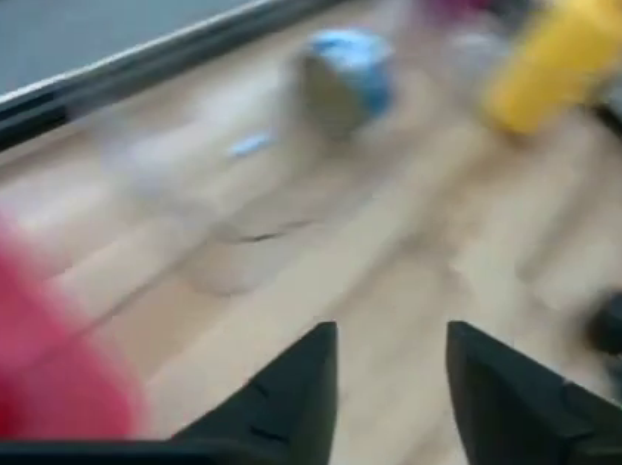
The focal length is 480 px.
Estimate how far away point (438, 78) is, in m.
0.502
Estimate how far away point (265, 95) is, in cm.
41.5
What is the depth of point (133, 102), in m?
0.369
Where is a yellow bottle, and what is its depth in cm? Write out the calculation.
Position in the image: (576, 43)
Opposite edges: (537, 20), (600, 80)
Apparent span = √((600 − 537)² + (80 − 20)²) = 87 px
True span ≈ 7.9 cm
Distance = focal length × true span ÷ apparent span = 480 × 7.9 ÷ 87 = 43.6 cm
